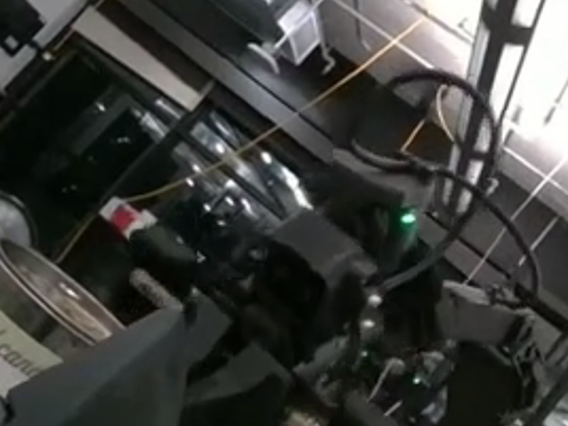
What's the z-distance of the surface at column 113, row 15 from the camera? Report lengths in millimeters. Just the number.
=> 5615
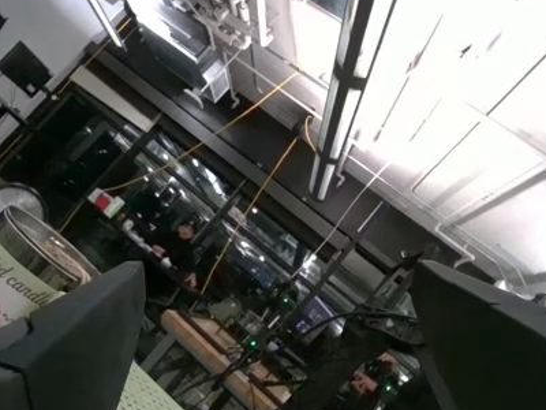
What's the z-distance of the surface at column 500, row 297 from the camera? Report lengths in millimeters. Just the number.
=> 86
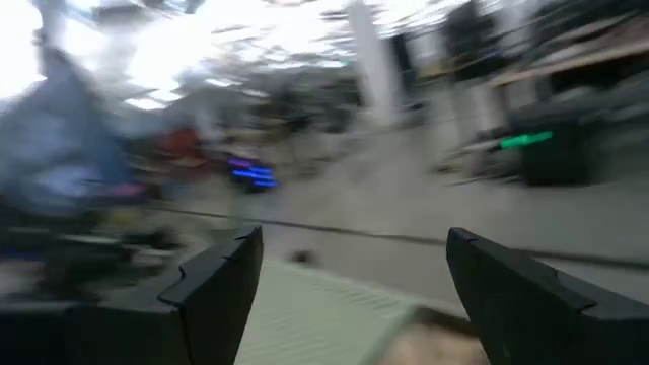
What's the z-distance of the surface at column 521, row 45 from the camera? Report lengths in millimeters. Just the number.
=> 2606
